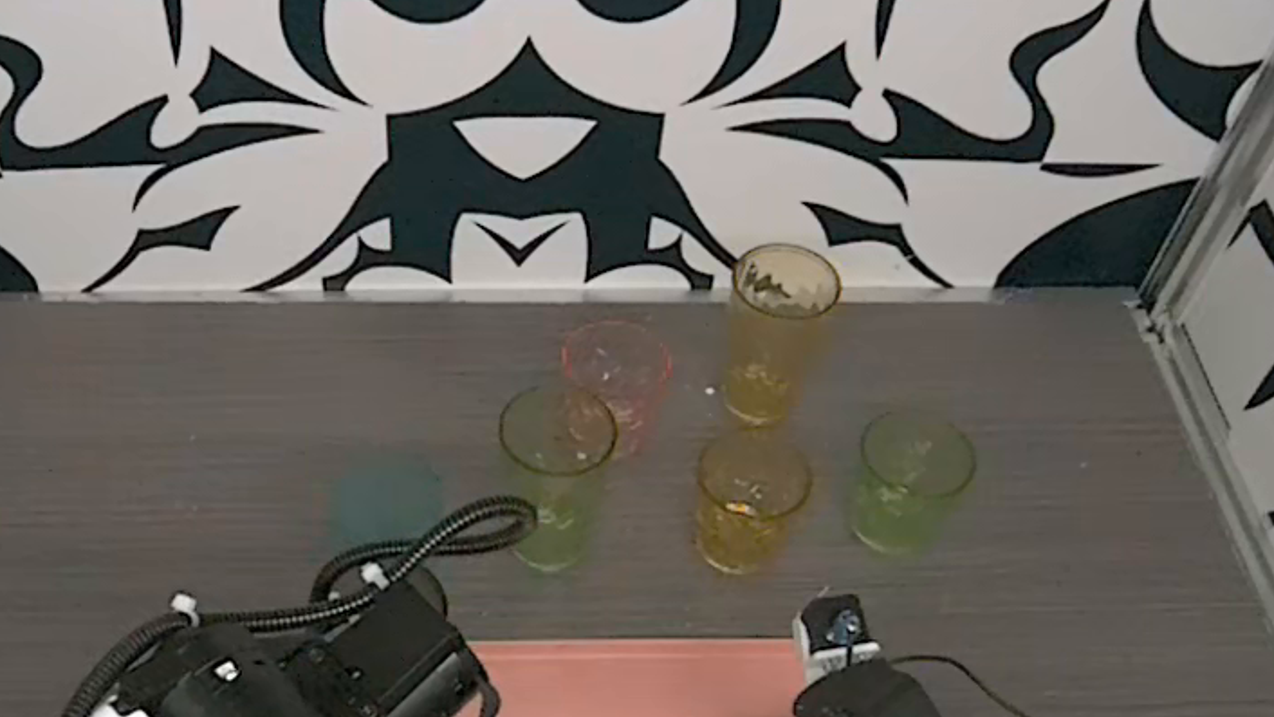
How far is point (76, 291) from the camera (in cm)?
128.9
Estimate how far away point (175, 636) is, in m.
0.563
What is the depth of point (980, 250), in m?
1.265
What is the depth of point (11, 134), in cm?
115.0
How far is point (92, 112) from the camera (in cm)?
114.5
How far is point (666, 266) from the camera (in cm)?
127.1
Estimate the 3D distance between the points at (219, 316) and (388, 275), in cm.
16.0
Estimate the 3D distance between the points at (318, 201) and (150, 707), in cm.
75.2
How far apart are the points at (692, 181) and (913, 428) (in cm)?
30.5
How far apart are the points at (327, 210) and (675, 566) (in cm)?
44.5
